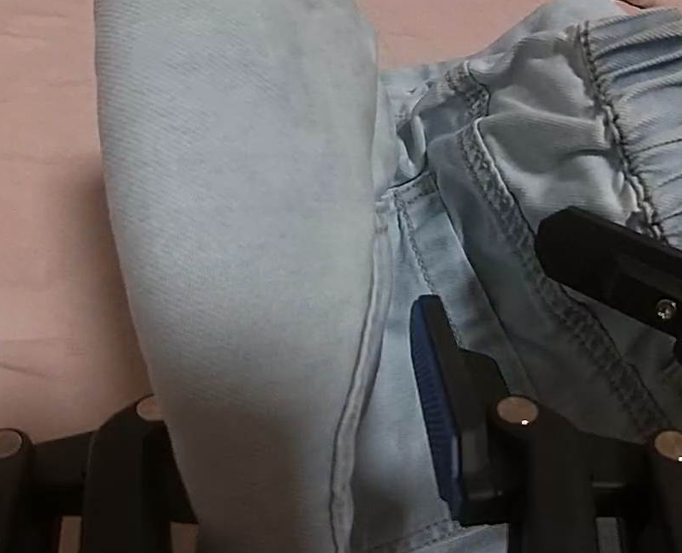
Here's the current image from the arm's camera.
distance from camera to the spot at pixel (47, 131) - 200 mm
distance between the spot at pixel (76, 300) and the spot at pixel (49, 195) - 49 mm
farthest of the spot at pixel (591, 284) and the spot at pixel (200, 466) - The spot at pixel (591, 284)
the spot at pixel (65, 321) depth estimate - 166 mm
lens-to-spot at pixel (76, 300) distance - 172 mm
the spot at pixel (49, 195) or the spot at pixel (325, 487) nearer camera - The spot at pixel (325, 487)
